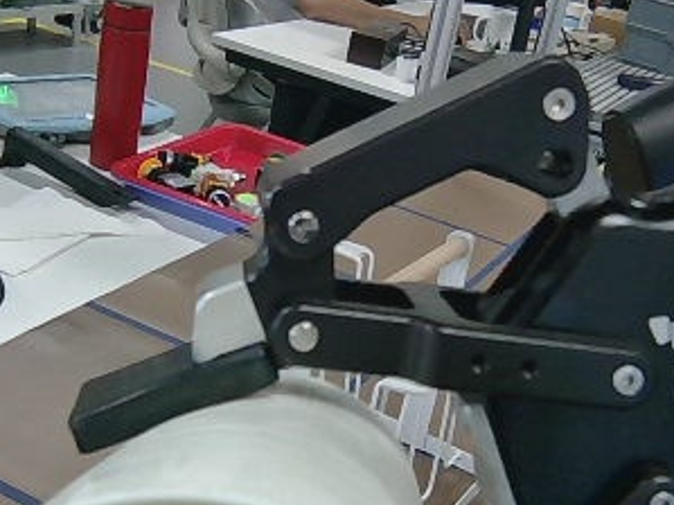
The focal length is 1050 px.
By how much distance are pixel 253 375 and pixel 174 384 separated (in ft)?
0.04

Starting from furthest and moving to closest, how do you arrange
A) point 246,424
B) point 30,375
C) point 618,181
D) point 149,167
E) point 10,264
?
point 149,167
point 10,264
point 30,375
point 618,181
point 246,424

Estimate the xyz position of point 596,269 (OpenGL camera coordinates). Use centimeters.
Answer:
(4.5, -0.3, -18.2)

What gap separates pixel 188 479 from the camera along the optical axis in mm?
141

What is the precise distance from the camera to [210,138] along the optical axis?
153.6 centimetres

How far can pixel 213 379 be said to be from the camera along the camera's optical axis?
17.9cm

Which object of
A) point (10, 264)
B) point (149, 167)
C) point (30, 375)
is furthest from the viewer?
point (149, 167)

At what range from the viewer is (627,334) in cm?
18.5

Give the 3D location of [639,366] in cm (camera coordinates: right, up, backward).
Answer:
(5.2, -2.0, -18.0)

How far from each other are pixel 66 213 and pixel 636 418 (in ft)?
3.72

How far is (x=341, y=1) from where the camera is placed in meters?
2.63

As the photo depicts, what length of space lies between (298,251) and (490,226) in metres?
1.12

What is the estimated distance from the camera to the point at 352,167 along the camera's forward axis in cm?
17.3

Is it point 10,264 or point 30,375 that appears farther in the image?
point 10,264

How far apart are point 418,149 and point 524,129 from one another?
0.061 ft

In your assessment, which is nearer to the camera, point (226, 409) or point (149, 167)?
point (226, 409)

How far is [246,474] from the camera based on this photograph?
0.14m

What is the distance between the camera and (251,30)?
242.2cm

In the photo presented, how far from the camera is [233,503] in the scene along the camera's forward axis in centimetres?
13.5

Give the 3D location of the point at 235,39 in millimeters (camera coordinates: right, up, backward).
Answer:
(-224, 471, -2321)

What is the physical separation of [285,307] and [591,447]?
2.41 inches

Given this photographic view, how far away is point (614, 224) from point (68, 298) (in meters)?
0.94
